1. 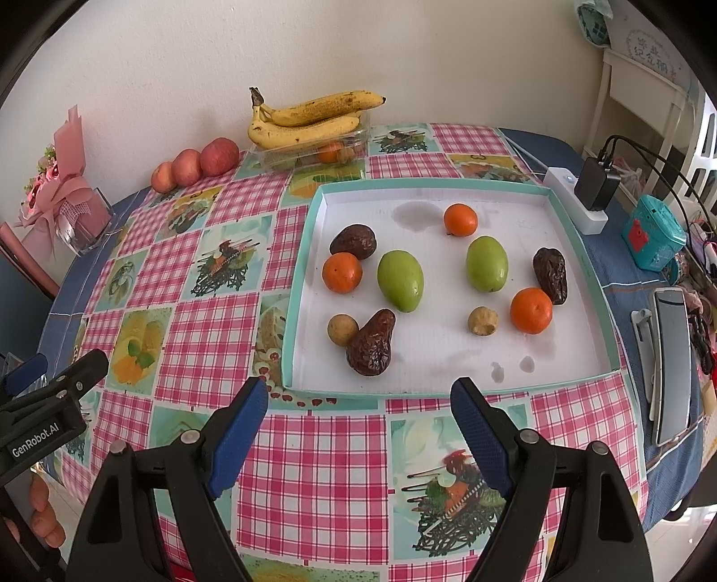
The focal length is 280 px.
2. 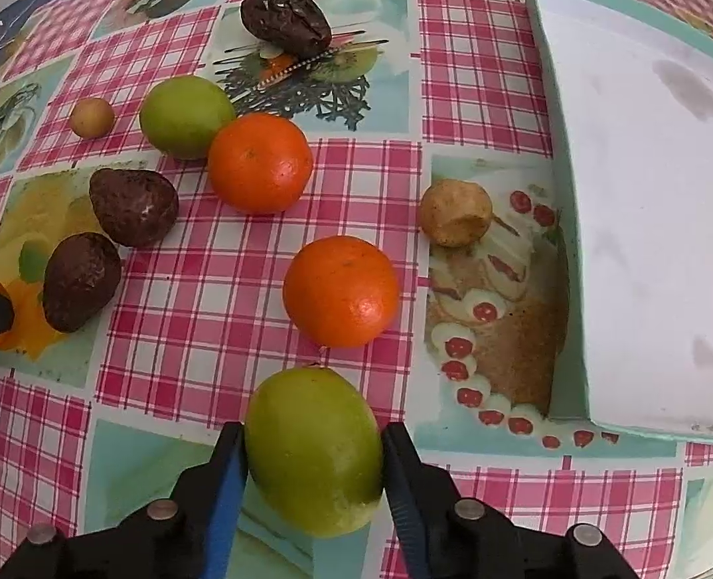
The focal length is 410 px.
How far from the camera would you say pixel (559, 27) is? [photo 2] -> ~18 centimetres
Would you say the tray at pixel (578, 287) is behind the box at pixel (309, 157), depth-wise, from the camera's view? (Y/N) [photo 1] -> N
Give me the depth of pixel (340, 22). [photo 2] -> ~19 centimetres
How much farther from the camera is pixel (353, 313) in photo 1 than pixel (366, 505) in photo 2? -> 15 centimetres
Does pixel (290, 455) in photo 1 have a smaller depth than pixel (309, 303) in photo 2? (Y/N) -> N
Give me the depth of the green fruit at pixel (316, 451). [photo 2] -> ~9 centimetres
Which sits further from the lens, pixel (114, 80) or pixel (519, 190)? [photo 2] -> Pixel (114, 80)
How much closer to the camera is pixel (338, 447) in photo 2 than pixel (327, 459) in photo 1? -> 9 centimetres
